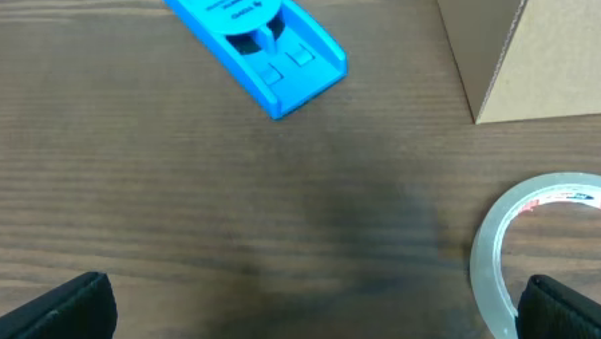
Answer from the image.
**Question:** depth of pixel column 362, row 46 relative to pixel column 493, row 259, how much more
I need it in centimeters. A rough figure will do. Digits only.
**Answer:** 8

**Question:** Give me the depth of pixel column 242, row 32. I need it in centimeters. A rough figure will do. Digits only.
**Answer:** 24

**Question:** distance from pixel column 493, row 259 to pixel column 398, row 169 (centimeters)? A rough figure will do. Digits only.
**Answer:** 6

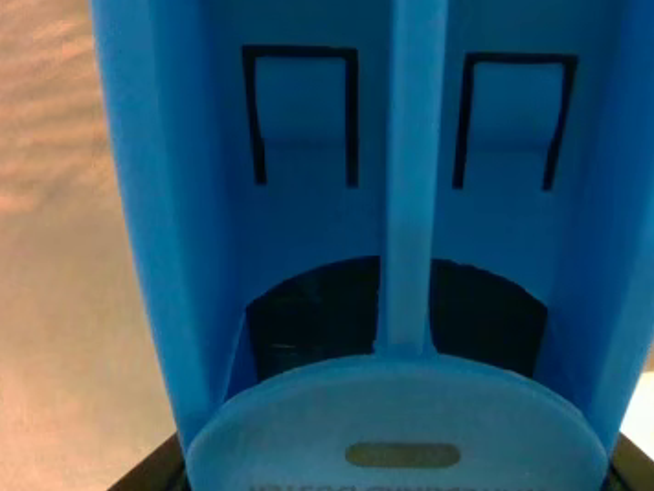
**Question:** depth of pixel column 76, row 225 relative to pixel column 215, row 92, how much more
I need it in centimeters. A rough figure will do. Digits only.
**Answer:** 22

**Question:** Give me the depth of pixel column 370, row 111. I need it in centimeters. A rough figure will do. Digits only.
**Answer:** 6

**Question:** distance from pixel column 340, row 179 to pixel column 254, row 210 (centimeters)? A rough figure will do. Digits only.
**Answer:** 1

